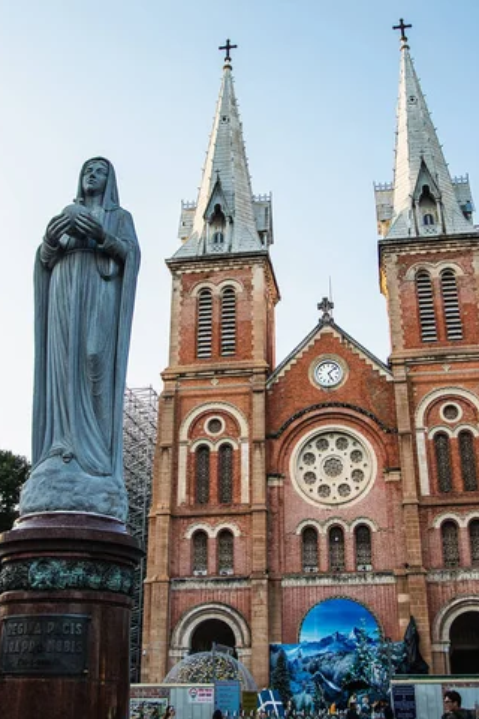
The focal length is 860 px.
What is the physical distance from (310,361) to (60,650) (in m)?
31.8

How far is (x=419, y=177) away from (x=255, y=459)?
16561mm

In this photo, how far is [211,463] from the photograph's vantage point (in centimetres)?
3699

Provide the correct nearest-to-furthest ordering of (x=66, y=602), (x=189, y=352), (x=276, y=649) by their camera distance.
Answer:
(x=66, y=602) → (x=276, y=649) → (x=189, y=352)

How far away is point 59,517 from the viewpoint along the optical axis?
7629mm

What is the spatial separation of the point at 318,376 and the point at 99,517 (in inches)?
1208

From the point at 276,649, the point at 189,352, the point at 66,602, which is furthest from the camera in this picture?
the point at 189,352

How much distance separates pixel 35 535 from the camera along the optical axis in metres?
7.37

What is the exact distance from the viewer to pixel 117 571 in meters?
7.53

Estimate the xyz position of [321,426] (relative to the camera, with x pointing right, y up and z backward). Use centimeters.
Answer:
(354, -288, -3713)

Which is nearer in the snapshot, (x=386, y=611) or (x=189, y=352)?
(x=386, y=611)

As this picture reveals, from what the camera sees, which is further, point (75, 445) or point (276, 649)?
point (276, 649)

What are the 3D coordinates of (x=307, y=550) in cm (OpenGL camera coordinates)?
(280, -782, -3535)

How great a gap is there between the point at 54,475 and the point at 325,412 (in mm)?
29750

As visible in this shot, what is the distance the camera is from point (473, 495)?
3440cm

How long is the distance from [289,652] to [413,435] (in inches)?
395

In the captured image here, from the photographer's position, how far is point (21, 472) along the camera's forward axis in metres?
44.0

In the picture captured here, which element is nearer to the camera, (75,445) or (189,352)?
(75,445)

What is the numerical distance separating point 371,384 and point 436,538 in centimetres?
717

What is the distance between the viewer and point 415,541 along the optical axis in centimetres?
3347

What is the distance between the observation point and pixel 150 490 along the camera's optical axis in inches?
1931

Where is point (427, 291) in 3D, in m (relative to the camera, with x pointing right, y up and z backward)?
(8.59, 3.11, -38.86)

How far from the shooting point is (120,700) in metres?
7.20
